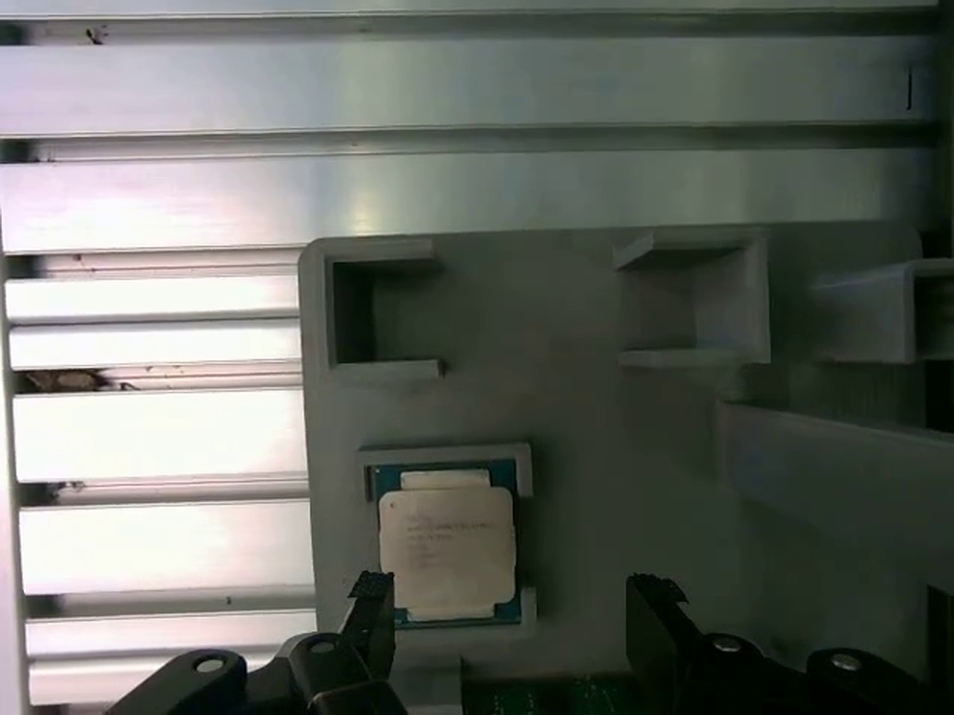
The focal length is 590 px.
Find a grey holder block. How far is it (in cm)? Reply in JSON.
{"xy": [889, 313], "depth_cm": 17.0}
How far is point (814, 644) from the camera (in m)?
0.208
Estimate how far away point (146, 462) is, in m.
0.204
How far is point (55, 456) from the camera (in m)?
0.203
